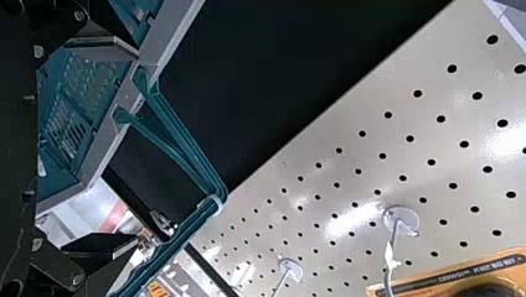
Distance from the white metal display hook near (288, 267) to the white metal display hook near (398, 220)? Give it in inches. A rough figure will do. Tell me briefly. Straight line: 7 inches.
